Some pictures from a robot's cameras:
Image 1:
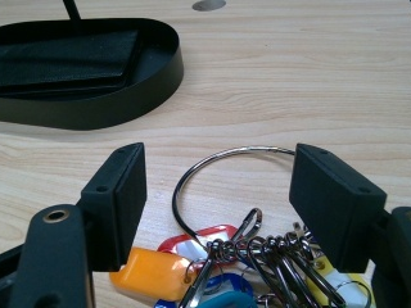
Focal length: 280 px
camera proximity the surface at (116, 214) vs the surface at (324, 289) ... surface at (116, 214)
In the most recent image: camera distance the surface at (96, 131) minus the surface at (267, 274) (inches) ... 4.2
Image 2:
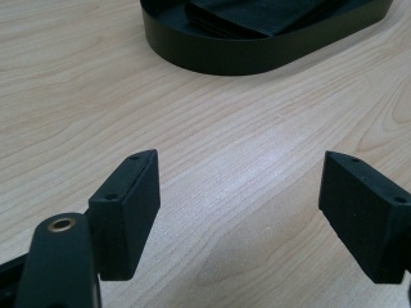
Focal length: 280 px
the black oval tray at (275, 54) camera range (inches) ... 8.6
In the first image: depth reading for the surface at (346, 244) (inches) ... 3.0
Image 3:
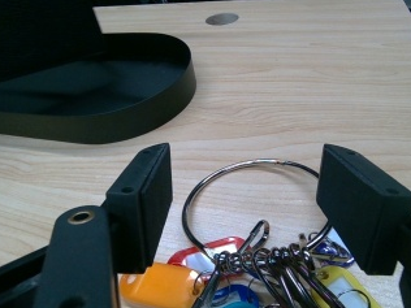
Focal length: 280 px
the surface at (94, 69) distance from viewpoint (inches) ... 13.7
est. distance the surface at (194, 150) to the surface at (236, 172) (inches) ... 1.6
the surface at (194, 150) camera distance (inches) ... 8.7
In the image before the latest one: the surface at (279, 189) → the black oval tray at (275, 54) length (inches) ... 4.6
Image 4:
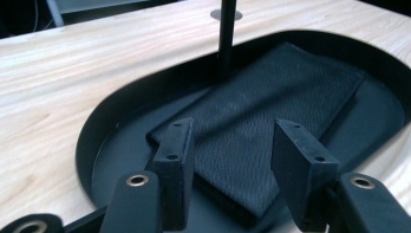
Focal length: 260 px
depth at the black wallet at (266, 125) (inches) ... 7.4
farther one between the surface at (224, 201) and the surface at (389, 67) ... surface at (389, 67)
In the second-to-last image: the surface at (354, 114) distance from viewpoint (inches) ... 8.8
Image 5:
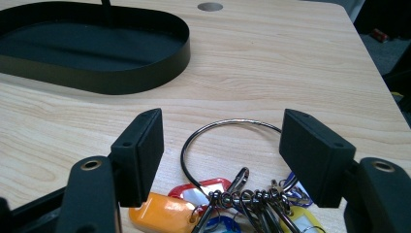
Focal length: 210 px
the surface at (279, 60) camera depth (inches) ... 10.6
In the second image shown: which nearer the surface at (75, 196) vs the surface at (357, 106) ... surface at (75, 196)
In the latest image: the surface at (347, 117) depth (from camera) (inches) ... 7.8
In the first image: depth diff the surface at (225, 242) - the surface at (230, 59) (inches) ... -6.3
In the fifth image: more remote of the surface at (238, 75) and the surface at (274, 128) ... surface at (238, 75)
